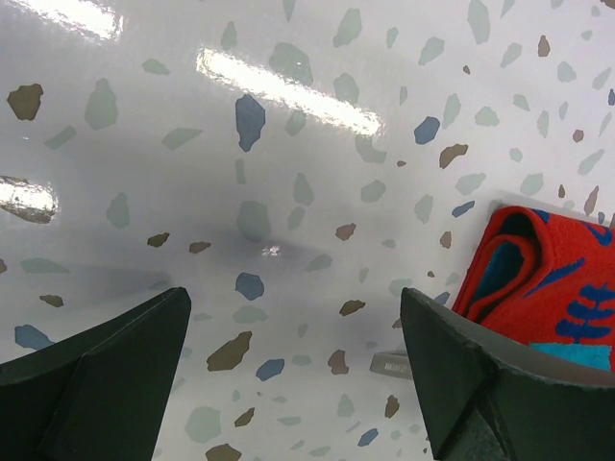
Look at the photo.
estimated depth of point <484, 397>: 7.8 cm
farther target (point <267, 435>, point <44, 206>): point <267, 435>
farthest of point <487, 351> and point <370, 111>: point <370, 111>
